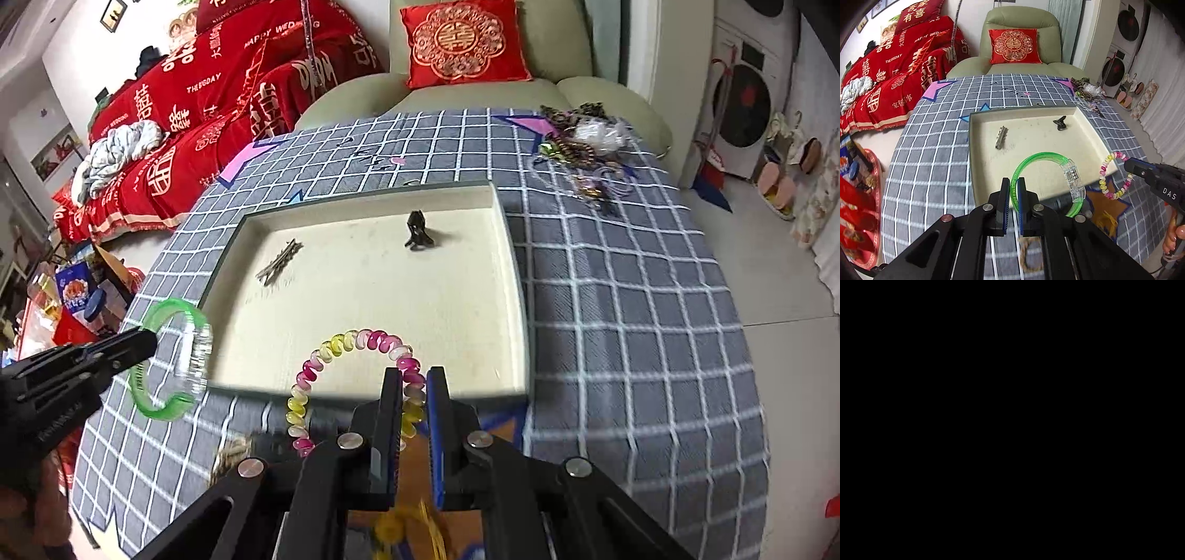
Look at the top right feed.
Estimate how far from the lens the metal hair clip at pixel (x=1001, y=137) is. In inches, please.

10.8in

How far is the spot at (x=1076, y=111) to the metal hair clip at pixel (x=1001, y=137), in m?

0.232m

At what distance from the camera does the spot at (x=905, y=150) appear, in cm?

24.6cm

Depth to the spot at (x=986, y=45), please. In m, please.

0.907m

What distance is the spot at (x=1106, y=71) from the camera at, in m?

1.133m

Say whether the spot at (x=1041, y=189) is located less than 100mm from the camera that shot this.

No

